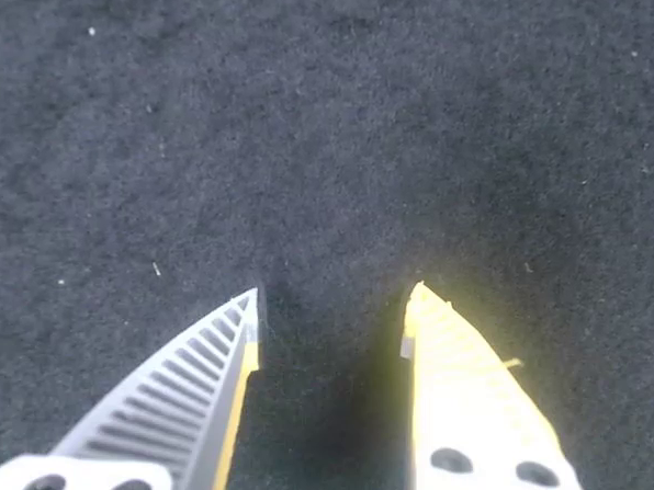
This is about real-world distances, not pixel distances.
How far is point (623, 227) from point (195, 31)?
11.8 cm.
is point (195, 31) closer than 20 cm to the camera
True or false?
True.
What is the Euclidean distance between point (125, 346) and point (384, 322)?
6.3 cm.
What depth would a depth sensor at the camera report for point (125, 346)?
11.9 cm.
